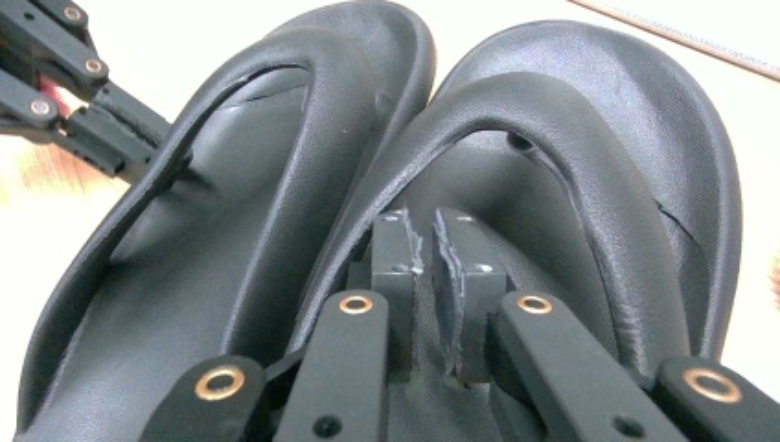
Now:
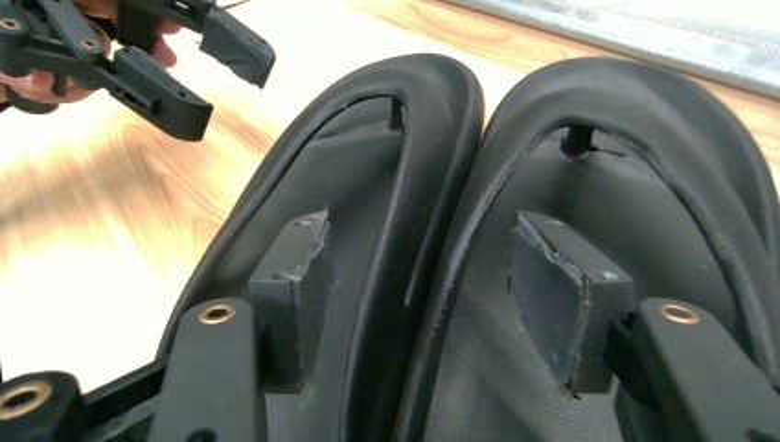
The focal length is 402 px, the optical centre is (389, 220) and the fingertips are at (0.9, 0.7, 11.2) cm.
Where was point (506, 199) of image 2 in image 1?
[431, 195]
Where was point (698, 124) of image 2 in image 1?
[671, 119]
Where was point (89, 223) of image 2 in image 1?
out of view
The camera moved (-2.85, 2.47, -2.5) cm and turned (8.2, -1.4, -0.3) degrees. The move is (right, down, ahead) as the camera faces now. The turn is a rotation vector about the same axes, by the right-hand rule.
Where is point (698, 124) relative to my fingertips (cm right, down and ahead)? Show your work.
In image 1: (671, 119)
Lens distortion: small
Corrected for the turn = (671, 119) rotated by (-8.2, 1.4, 0.3) degrees = (679, 179)
Parallax in y = 179 − 124 = 55 px
Pixels from centre = 179 − 220 = -41 px
Depth = (focal length × move down − pixels from centre × move ahead) ÷ parallax = (402 × 2.47 − (-41) × (-2.5)) ÷ 55 = (992.94 − 102.5) ÷ 55 = 890.44 ÷ 55 = 16.2 cm
Right of the camera ≈ 12.6 cm
Down from the camera ≈ -3.9 cm
Offset = (right, down, depth) − fingertips = (12.6, -3.9, 16.2) − (0.9, 0.7, 11.2) = (11.7, -4.6, 5.0) cm
Between the fingers? no
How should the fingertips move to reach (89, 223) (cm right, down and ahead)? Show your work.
In image 1: out of view, so can't triangulate
Depth ≈ 26.4 cm
Right of the camera ≈ -19.9 cm
Down from the camera ≈ 0.2 cm
Offset = (right, down, depth) − fingertips = (-19.9, 0.2, 26.4) − (0.9, 0.7, 11.2) = (-20.8, -0.5, 15.2) cm
Between the fingers? no
